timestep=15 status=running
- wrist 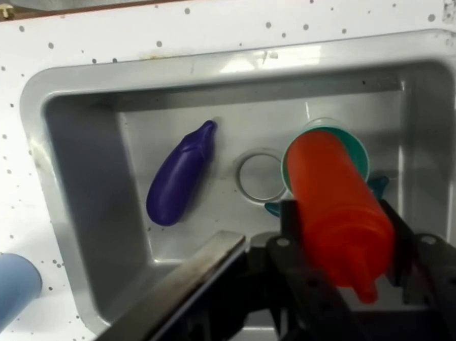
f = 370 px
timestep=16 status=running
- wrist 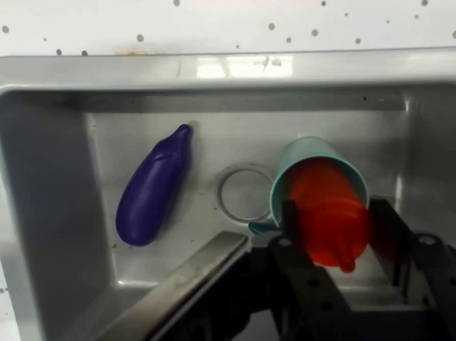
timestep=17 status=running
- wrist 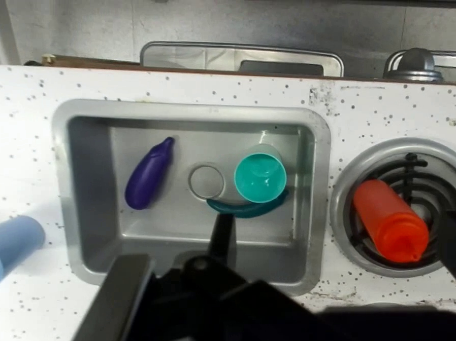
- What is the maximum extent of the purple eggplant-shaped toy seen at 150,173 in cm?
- It measures roughly 8.4 centimeters.
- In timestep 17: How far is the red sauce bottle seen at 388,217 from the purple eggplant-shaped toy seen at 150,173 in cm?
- The distance is about 26.2 centimeters.
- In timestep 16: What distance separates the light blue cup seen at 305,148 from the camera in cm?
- Somewhere near 21.2 centimeters.
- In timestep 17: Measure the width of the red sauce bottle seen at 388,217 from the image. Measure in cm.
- Probably around 3.7 centimeters.
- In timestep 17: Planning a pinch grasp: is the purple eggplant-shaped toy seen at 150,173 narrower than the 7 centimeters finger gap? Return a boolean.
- true
